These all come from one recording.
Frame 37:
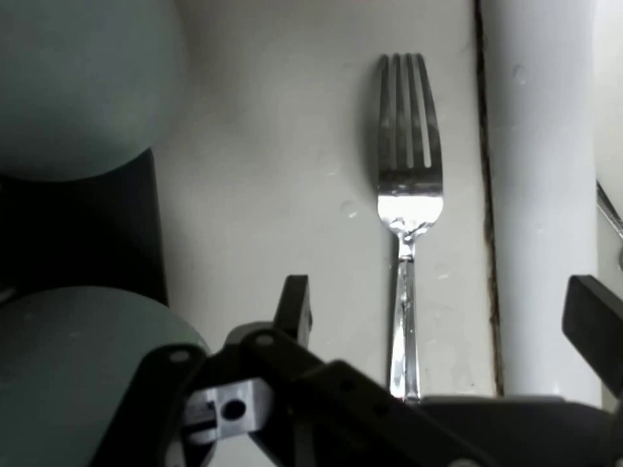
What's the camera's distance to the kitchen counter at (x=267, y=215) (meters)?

Approximately 0.207 m

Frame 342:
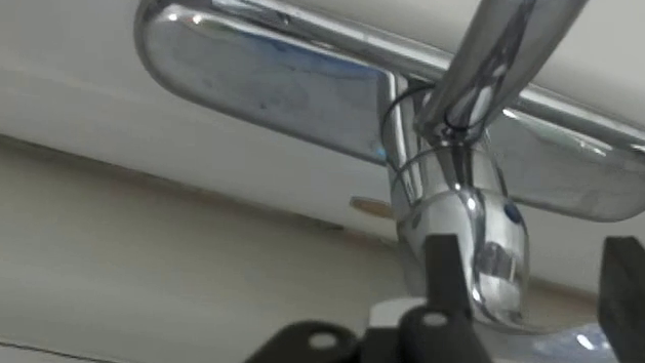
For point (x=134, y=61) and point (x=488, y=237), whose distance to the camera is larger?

Point (x=134, y=61)

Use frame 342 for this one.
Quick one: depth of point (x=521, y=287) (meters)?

Approximately 0.262 m

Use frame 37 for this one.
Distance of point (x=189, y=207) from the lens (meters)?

Approximately 0.208 m

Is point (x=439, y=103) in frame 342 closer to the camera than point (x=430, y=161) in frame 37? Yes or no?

No

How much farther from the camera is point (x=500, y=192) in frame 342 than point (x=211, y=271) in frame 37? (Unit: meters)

0.067 m

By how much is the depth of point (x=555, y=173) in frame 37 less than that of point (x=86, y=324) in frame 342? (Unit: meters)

0.152 m

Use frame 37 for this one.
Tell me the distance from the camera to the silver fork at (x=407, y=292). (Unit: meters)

Approximately 0.208 m

